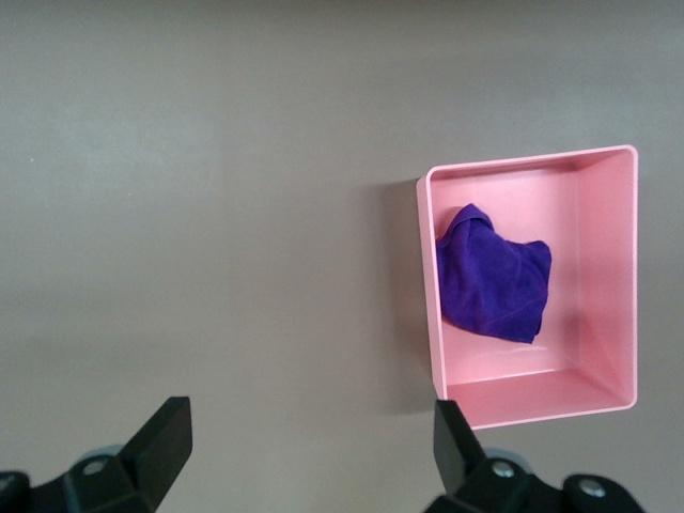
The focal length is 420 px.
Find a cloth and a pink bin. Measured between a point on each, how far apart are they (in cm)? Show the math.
Cloth: at (493, 277), depth ≈ 54.6 cm
Pink bin: at (569, 200), depth ≈ 57.0 cm
Offset in the image plane ≈ 15.6 cm
Depth offset = 57.0 − 54.6 = 2.4 cm
Straight-line distance = √(offset in the image plane² + depth offset²) = √(15.6² + 2.4²) = 15.8 cm
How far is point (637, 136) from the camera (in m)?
0.56
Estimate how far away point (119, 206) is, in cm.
54.9
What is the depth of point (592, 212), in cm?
54.6
